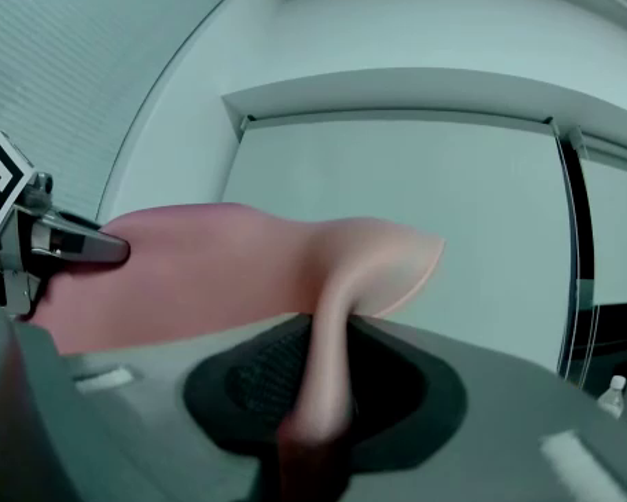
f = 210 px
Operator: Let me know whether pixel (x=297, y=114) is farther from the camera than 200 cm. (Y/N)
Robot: N.
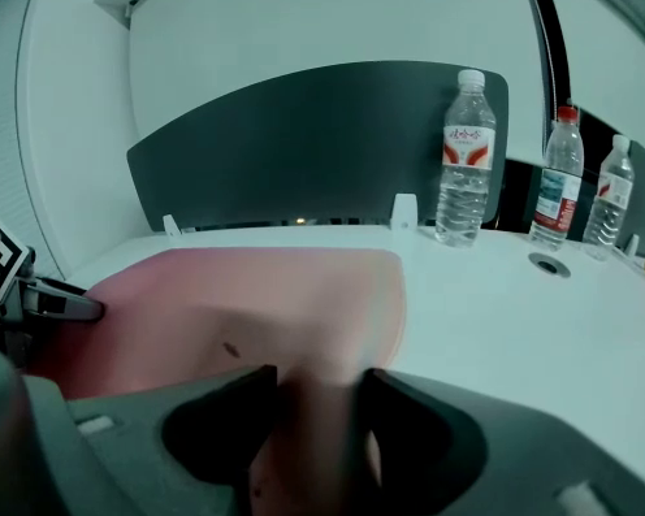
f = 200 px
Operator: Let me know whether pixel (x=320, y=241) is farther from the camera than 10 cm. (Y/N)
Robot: Y.
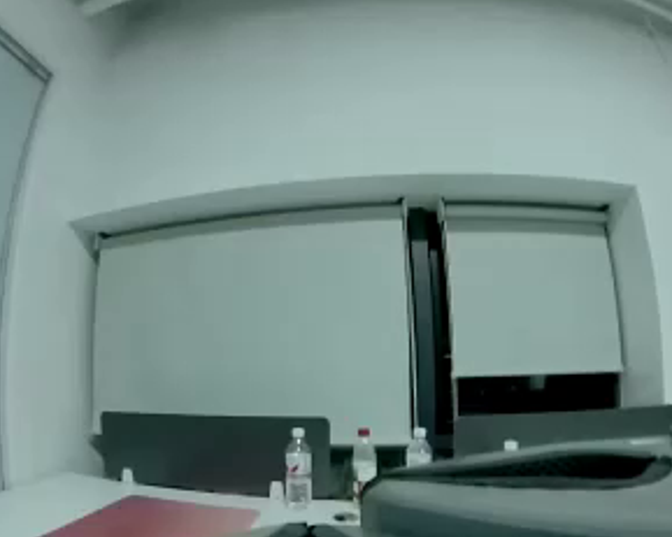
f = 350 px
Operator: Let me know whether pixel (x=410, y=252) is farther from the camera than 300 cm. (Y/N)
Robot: N.
